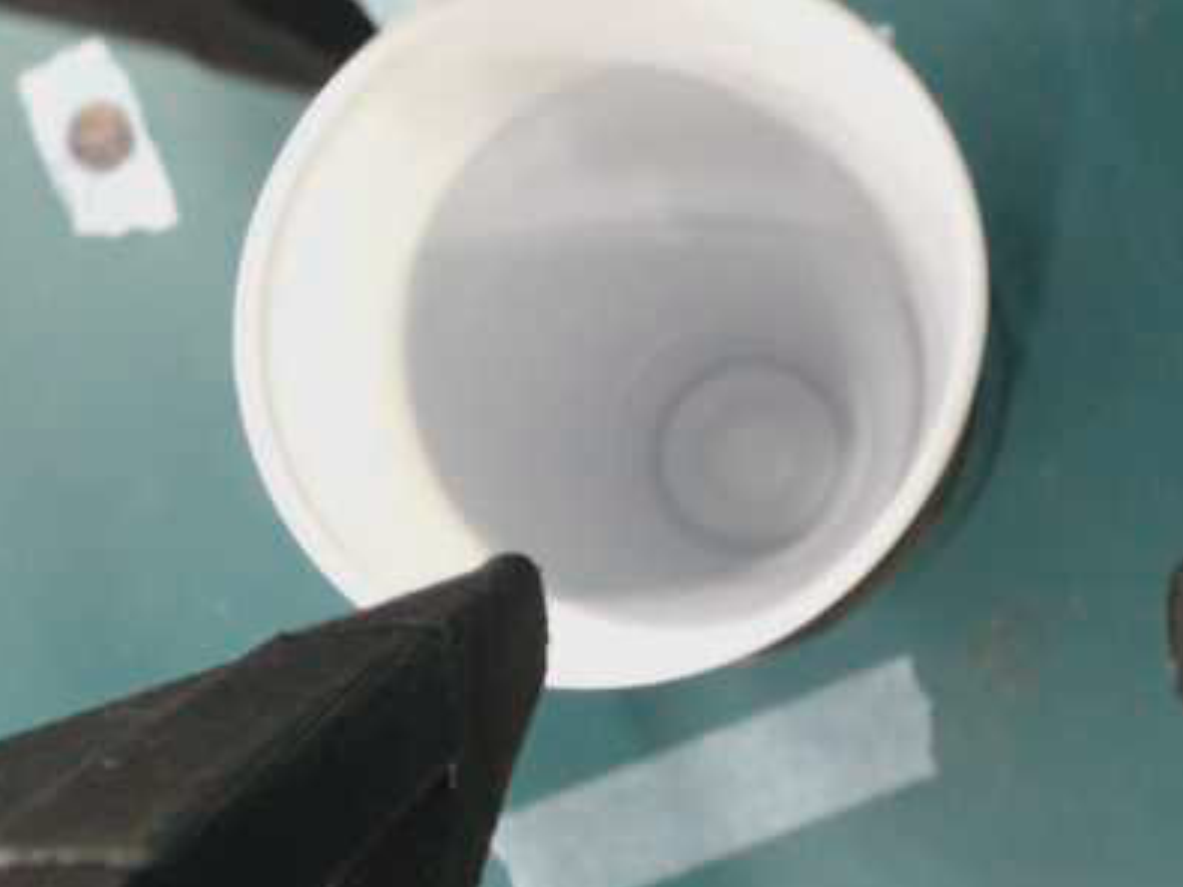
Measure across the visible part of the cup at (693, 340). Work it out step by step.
True size ≈ 7.7 cm
Opposite edges: (275, 165), (957, 450)
Apparent size = √((957 − 275)² + (450 − 165)²) = 739 px
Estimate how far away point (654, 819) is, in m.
0.29
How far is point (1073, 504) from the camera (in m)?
0.28
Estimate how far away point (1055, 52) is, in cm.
27.8
